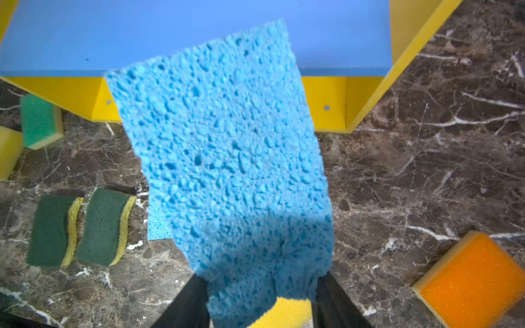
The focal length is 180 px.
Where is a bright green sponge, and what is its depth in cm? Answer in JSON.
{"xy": [42, 129], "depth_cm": 37.3}
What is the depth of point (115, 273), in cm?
31.4
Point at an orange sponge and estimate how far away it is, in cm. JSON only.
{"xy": [473, 285], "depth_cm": 22.9}
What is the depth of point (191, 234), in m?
0.07
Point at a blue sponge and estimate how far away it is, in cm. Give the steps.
Location: (214, 111)
Opposite edges: (194, 47), (272, 305)
Apparent span = √((272 − 194)² + (305 − 47)²) = 270 px
Actual span ≈ 10.4 cm
Depth = focal length × actual span / apparent span = 180 × 10.4 / 270 = 6.9 cm
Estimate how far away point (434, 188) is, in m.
0.28
